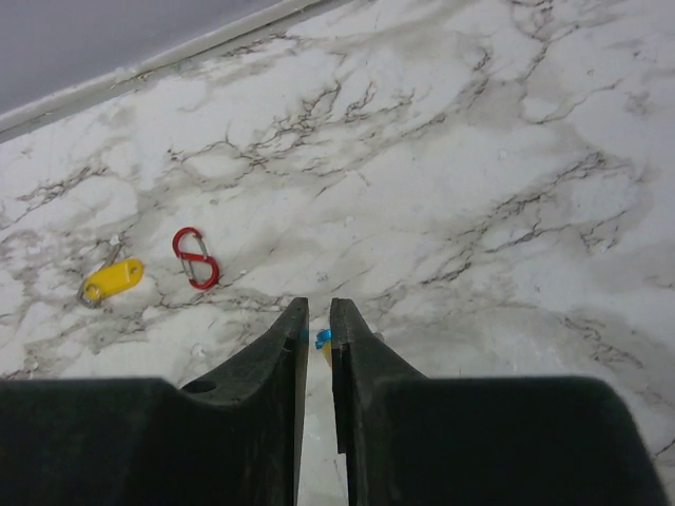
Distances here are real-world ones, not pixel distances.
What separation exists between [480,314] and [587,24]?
0.652 ft

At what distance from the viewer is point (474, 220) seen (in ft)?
0.81

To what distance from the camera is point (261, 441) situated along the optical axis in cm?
5.0

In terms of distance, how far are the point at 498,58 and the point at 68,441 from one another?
30.8cm

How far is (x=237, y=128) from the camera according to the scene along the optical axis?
1.053ft

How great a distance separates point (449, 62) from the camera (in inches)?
11.11

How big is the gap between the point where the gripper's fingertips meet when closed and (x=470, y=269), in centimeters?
12.2

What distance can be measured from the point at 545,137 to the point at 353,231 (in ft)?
0.42

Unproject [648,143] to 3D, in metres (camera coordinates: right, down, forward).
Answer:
(0.173, -0.062, 0.230)

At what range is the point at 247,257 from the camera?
0.934 ft

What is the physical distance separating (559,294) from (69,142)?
1.366 feet

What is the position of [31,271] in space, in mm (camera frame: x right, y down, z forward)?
(-257, 14, 343)

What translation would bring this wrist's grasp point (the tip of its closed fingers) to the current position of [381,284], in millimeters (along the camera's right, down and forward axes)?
(32, -1, 103)

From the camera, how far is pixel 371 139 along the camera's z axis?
28.3cm

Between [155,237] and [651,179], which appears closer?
[651,179]

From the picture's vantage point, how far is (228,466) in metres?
0.05

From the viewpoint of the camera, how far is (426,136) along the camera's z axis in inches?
10.67

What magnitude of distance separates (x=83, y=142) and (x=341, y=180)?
0.831 feet

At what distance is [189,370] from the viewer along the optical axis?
27.3 cm

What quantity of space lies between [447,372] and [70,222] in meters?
0.32

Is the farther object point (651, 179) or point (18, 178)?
point (18, 178)

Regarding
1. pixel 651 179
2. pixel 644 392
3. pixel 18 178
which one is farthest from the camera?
pixel 18 178

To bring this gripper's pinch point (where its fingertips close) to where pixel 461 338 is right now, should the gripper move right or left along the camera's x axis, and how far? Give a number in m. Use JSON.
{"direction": "right", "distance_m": 0.074}

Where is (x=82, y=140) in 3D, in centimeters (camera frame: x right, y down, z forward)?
(-23.2, -10.3, 37.1)

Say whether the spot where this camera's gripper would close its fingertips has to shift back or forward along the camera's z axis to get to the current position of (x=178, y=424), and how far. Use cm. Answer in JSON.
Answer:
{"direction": "back", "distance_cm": 11.7}

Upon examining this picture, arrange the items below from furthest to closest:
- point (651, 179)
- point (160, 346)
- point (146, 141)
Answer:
point (146, 141), point (160, 346), point (651, 179)

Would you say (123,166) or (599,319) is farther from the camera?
(123,166)
